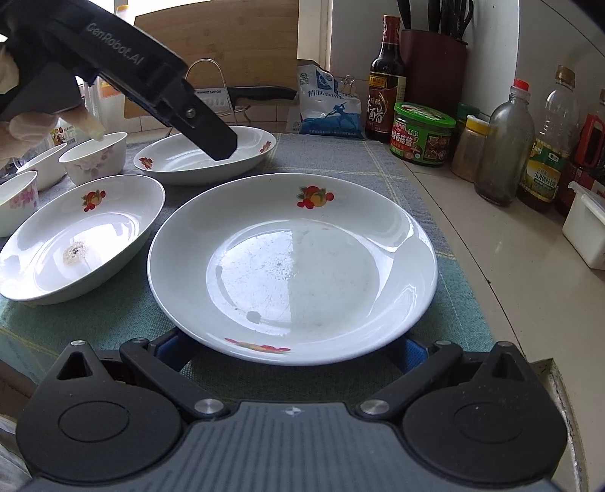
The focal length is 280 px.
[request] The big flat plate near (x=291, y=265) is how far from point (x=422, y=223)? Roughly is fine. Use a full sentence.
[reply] The big flat plate near (x=291, y=265) lies at a distance from point (x=422, y=223) of about 5 inches.
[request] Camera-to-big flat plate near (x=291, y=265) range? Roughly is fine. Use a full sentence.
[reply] The z-distance from the camera to the big flat plate near (x=291, y=265) is 8 inches.
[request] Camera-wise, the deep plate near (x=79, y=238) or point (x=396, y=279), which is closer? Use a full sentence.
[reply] Between the deep plate near (x=79, y=238) and point (x=396, y=279), the lens is nearest to point (x=396, y=279).
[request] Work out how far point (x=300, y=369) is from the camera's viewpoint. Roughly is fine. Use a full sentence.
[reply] In this image, the depth of point (x=300, y=369) is roughly 5 inches.
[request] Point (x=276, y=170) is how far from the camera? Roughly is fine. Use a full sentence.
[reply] The estimated depth of point (x=276, y=170) from the camera is 13 inches.
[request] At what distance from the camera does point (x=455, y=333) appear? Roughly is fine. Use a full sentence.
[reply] Relative to the camera, point (x=455, y=333) sits at a depth of 6 inches.
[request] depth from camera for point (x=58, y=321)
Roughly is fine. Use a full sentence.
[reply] Seen from the camera, point (x=58, y=321) lies at a depth of 6 inches.
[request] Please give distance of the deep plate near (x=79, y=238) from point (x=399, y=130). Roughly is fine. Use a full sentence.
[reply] The vector from the deep plate near (x=79, y=238) to point (x=399, y=130) has a length of 17 inches.
